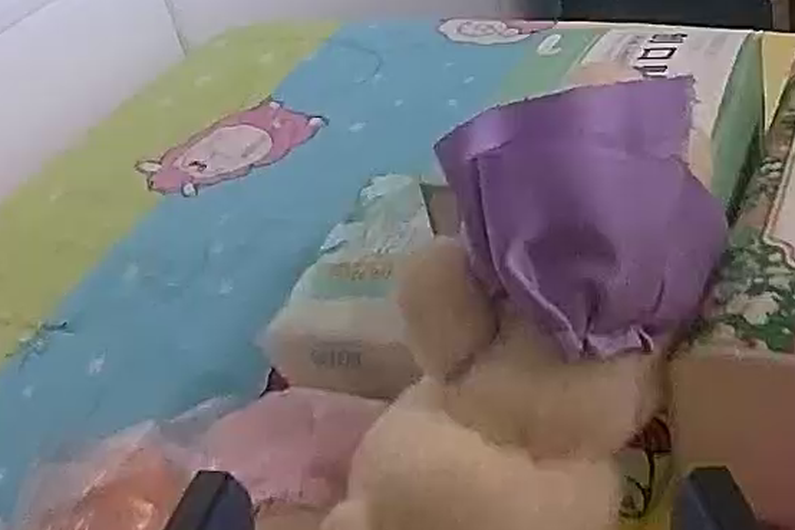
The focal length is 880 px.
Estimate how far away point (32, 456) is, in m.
0.25
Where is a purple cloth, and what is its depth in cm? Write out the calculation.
Pixel: (593, 229)
Opposite edges: (557, 92), (621, 353)
Size in pixels = √((621 - 557)² + (353 - 92)²) = 269 px
Actual size ≈ 4.5 cm
Distance = focal length × actual size / size in pixels = 880 × 4.5 / 269 = 14.7 cm
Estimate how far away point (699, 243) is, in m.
0.16
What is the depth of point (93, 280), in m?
0.33
